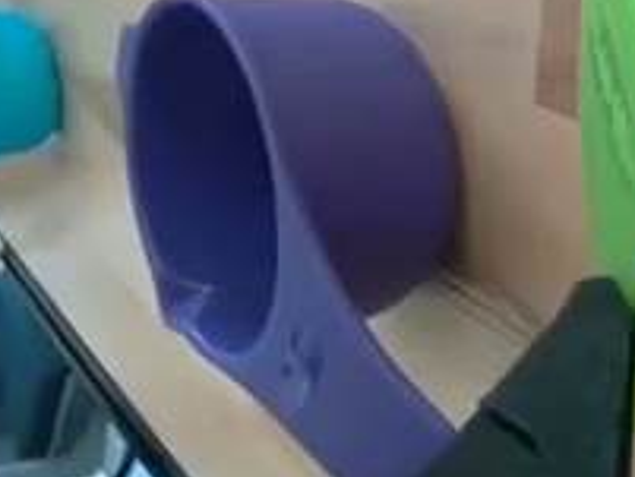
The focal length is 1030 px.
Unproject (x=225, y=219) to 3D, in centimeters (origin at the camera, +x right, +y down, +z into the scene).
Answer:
(-2.0, -0.5, 25.0)

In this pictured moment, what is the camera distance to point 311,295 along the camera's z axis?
18.4 cm

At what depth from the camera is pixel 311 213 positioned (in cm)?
18.4

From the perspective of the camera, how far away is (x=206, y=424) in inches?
14.81

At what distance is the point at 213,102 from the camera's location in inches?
9.43

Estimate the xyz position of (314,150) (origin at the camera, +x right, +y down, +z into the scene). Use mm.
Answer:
(0, -16, 187)

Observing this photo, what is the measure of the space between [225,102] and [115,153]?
0.609 ft

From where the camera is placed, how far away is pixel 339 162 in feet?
0.622

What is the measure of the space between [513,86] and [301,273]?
5.4cm

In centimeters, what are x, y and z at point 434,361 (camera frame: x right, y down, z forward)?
(2.7, 2.8, 23.7)

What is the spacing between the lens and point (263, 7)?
0.669 ft

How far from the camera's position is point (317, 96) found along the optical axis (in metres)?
0.191

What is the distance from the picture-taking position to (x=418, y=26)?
8.67 inches

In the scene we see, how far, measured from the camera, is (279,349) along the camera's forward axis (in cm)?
19.6

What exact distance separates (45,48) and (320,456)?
0.316m
